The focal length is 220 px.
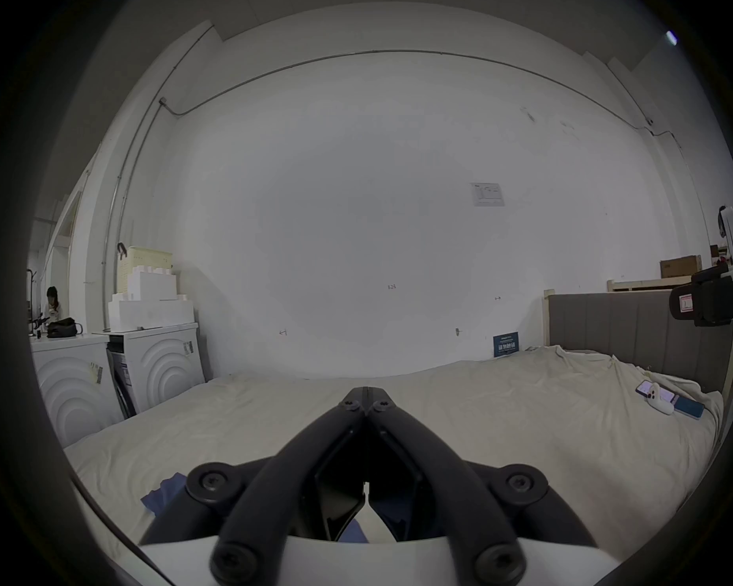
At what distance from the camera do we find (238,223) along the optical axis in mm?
1277

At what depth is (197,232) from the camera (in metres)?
1.31

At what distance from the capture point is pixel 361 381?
1.07 meters

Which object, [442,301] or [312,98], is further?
[312,98]

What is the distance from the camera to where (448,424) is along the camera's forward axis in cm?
56.4

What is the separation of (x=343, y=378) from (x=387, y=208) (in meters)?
0.97

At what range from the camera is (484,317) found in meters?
1.16

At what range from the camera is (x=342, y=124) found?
124.5 centimetres

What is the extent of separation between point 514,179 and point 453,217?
1.923 ft

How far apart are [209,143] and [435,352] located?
2397 mm

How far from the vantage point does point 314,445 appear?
63 mm

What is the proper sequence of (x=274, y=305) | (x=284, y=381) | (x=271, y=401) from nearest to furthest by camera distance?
(x=271, y=401) → (x=284, y=381) → (x=274, y=305)

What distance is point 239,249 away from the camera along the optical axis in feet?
4.17

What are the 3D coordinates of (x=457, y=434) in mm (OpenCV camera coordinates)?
(252, 392, 506)

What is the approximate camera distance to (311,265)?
123.1 cm

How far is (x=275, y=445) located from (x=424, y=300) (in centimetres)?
97.0

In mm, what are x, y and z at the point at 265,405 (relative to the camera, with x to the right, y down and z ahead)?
(-413, 459, 776)

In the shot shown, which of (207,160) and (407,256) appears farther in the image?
(207,160)

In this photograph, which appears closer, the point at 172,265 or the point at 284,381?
the point at 284,381

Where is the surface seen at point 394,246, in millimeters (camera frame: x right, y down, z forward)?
(151, -258, 1202)

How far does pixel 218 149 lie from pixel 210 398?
1.81m

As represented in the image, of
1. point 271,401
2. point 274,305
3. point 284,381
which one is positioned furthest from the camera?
point 274,305

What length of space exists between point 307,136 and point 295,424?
5.409ft
